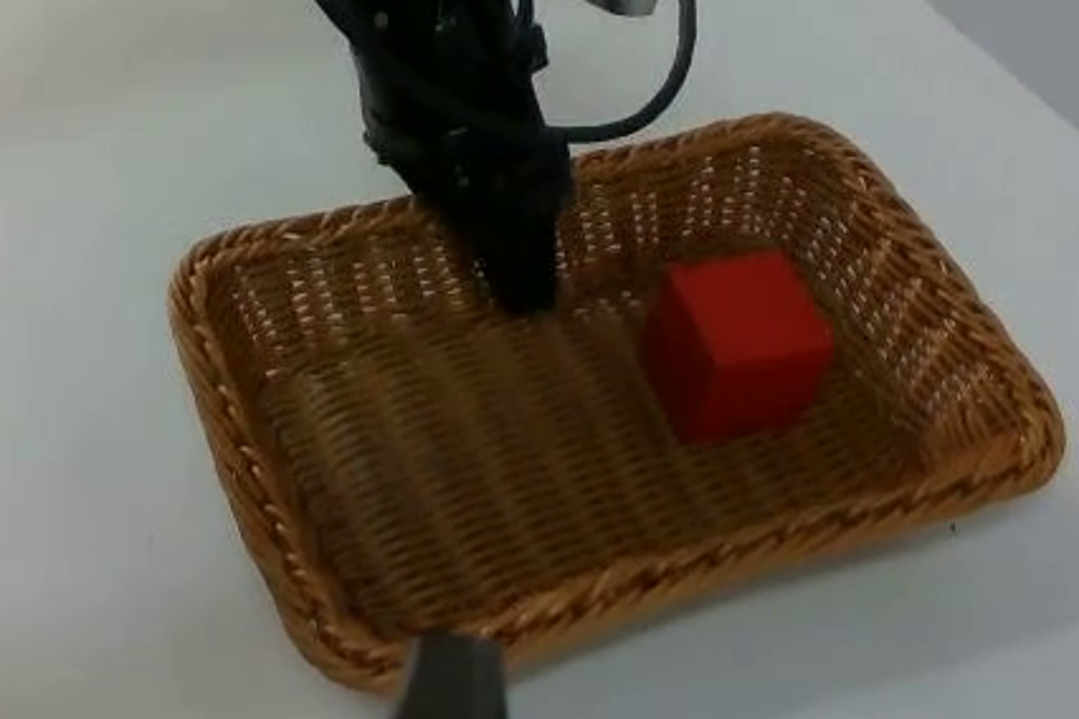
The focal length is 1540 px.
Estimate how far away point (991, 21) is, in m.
0.79
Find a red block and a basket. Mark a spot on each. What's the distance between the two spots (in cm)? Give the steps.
Red block: pixel (738, 335), depth ≈ 56.8 cm
Basket: pixel (439, 462), depth ≈ 58.8 cm
Gap across the image ≈ 12.0 cm
Depth gap = 58.8 − 56.8 = 2.0 cm
Straight-line distance = √(gap across the image² + depth gap²) = √(12.0² + 2.0²) = 12.2 cm
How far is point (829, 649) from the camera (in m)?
0.57
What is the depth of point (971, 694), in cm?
56.0
